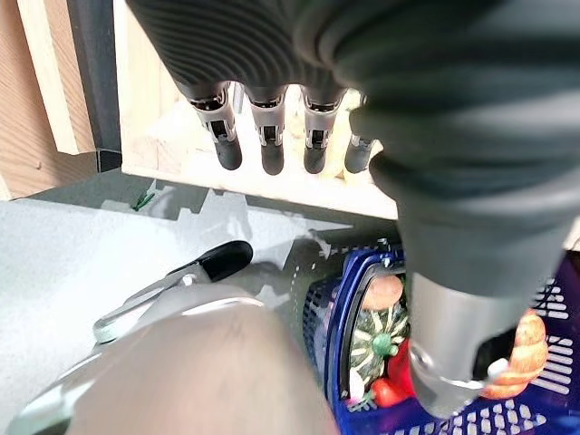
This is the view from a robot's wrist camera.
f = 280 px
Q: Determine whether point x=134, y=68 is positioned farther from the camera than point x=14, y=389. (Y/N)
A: N
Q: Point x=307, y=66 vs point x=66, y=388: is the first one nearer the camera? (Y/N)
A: Y
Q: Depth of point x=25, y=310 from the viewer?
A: It's 21.3in away.
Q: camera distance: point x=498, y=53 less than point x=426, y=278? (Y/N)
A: Y
